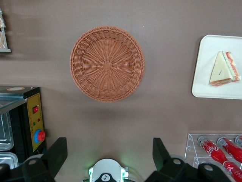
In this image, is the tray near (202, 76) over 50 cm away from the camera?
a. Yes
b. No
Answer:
a. Yes
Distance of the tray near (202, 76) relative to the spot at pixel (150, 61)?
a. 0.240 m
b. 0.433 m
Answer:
a. 0.240 m
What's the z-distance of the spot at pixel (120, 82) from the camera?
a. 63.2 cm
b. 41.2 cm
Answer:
a. 63.2 cm
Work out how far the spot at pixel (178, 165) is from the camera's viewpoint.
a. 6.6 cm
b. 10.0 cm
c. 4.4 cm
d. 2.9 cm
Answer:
b. 10.0 cm
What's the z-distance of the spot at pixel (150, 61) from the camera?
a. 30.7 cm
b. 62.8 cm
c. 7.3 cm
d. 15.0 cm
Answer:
b. 62.8 cm
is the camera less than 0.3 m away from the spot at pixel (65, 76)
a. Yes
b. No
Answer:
b. No
